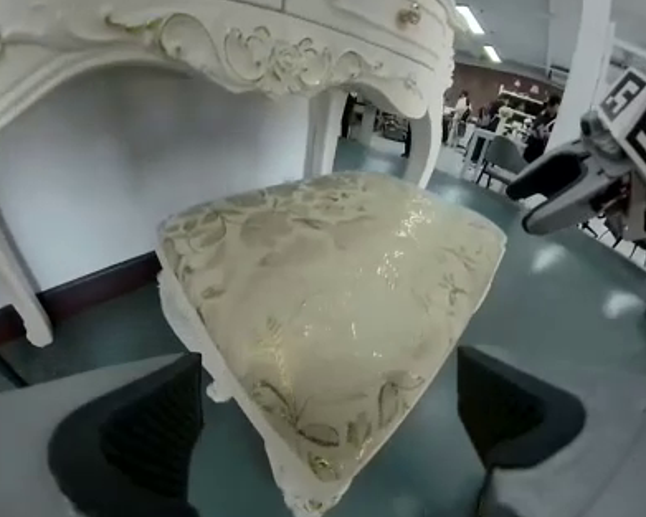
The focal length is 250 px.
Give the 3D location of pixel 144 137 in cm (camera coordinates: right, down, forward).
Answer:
(-40.6, -26.3, 45.6)

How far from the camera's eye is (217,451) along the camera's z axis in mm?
369

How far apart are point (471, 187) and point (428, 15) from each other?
2.162 metres

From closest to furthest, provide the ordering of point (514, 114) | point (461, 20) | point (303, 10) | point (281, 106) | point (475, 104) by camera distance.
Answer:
point (303, 10) < point (461, 20) < point (281, 106) < point (514, 114) < point (475, 104)

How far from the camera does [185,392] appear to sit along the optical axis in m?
0.093

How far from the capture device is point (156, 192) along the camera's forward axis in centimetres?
54.2

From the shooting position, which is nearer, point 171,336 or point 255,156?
point 171,336

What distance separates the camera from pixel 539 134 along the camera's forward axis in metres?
2.306

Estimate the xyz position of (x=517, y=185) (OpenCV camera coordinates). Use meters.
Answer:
(0.245, -0.087, 0.254)

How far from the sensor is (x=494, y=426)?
80mm

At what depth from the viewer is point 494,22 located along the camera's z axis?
9.056ft

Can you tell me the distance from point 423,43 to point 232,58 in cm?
33.9

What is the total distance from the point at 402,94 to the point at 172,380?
1.499ft

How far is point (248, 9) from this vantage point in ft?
0.509

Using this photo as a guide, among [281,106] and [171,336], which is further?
[281,106]

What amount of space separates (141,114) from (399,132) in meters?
5.784

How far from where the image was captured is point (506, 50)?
3616 millimetres
